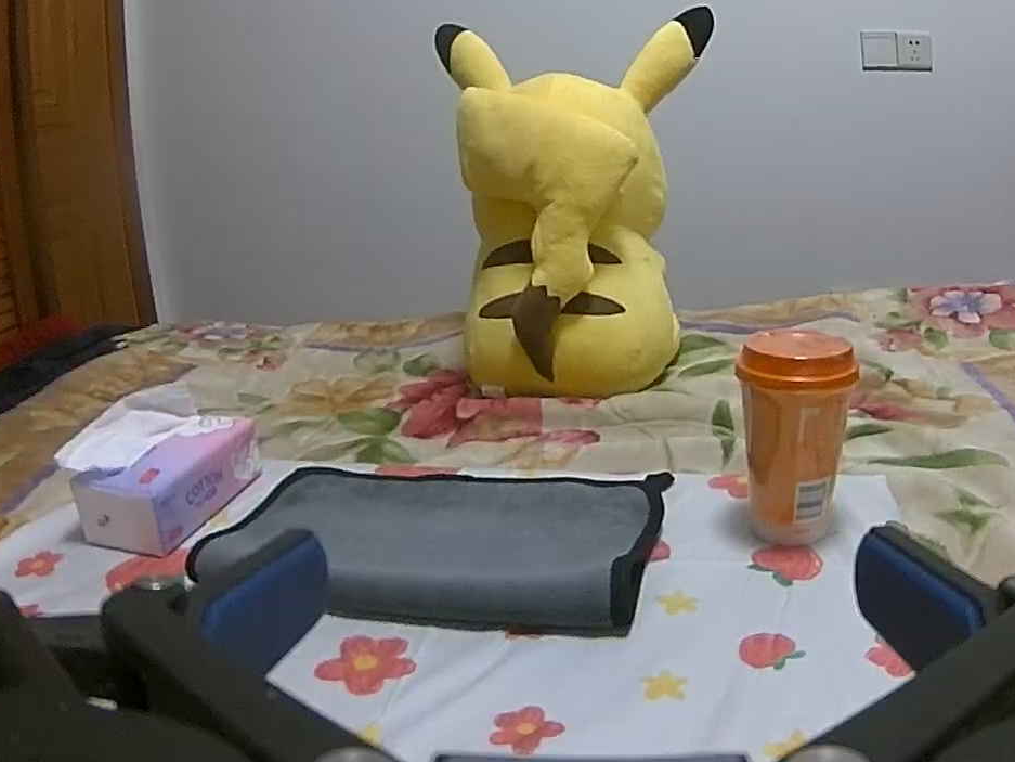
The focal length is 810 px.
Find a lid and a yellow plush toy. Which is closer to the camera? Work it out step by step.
Lid: at (775, 357), depth: about 50.2 cm
Yellow plush toy: at (558, 156), depth: about 80.7 cm
Comparison: 50.2 < 80.7
Answer: lid
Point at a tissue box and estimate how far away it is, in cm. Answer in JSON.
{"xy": [148, 504], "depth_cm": 51.6}
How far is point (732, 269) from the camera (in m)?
1.89
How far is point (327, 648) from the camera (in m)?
0.43
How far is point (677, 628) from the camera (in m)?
0.45
